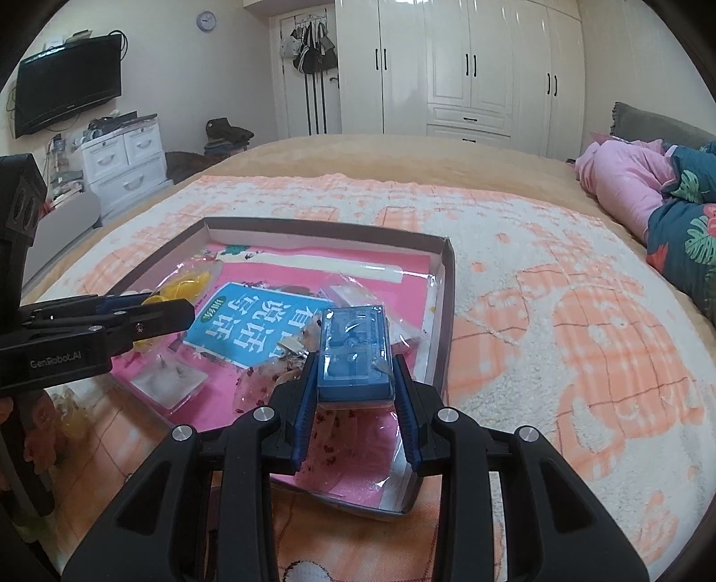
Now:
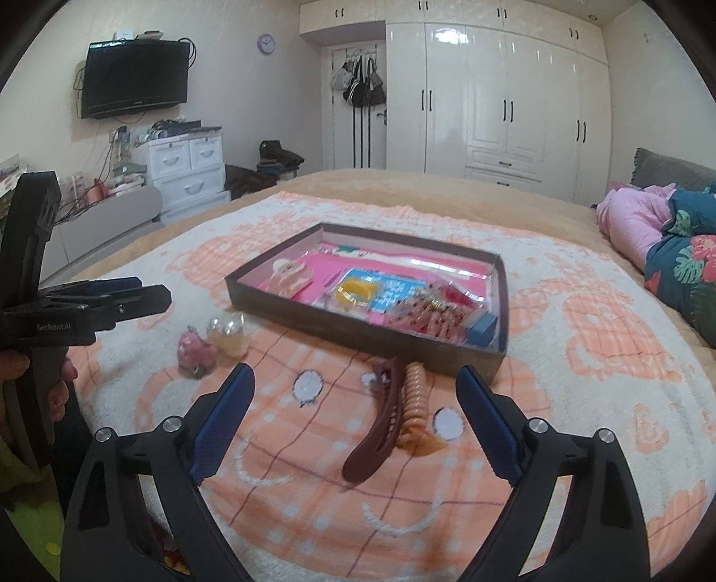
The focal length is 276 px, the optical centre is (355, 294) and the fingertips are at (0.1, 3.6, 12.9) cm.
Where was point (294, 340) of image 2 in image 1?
[128, 419]
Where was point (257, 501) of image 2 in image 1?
out of view
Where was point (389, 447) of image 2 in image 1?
out of view
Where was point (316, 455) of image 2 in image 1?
out of view
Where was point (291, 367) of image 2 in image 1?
[118, 465]
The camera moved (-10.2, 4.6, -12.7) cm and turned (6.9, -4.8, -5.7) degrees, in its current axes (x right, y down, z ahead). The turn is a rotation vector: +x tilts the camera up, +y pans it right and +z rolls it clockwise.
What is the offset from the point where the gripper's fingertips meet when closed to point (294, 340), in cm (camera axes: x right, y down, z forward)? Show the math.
Same point in image 1: (128, 419)
Lens distortion: too large to triangulate
Estimated depth ≈ 26.2 cm
Right of the camera ≈ -6.0 cm
Down from the camera ≈ 4.4 cm
From the fingertips = (right, down, depth) - fingertips = (-6.0, 4.4, 26.2) - (0.1, 3.6, 12.9) = (-6.1, 0.8, 13.3) cm
Would the fingertips close on that exact spot? no
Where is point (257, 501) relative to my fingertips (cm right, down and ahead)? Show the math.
Same point in image 1: out of view, so can't triangulate
Estimated depth ≈ 12.3 cm
Right of the camera ≈ -5.9 cm
Down from the camera ≈ 12.4 cm
From the fingertips = (right, down, depth) - fingertips = (-5.9, 12.4, 12.3) - (0.1, 3.6, 12.9) = (-6.0, 8.8, -0.6) cm
Would the fingertips close on that exact spot? no
